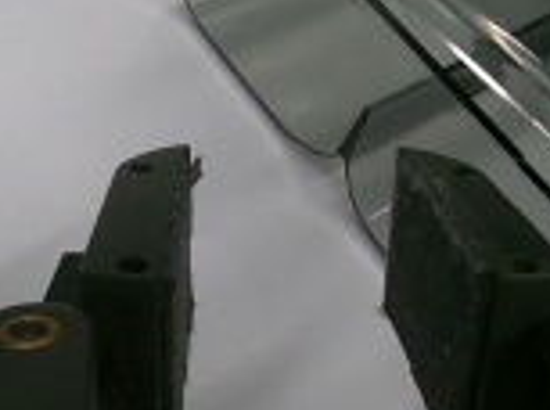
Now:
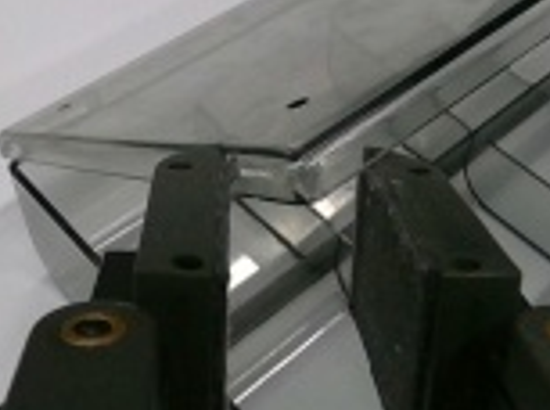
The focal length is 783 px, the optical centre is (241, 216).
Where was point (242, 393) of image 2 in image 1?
hidden
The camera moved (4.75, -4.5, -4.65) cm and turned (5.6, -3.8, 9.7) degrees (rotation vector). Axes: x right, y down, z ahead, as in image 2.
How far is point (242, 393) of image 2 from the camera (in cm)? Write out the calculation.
Match in image 1: hidden, so can't triangulate
Depth by eye ≈ 20.7 cm
